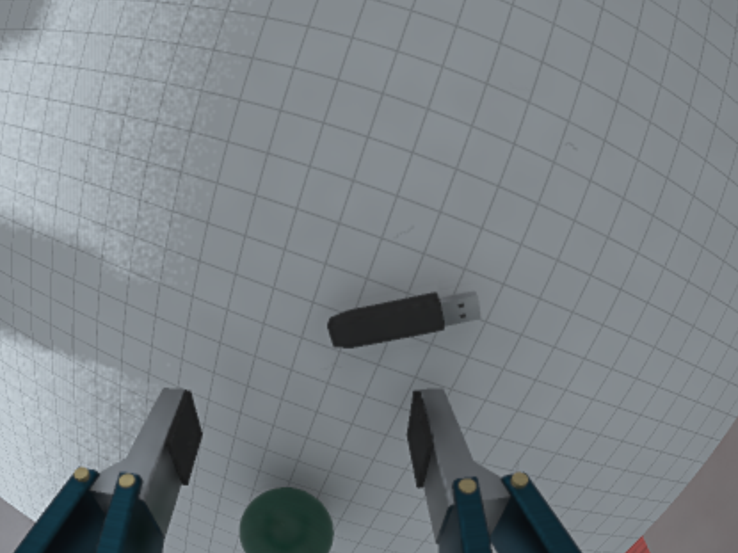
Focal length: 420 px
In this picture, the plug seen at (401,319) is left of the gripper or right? right
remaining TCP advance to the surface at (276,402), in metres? 0.015
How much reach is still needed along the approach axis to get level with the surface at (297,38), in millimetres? 31
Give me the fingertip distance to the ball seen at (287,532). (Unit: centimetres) 4.8
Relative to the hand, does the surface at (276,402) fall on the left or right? left
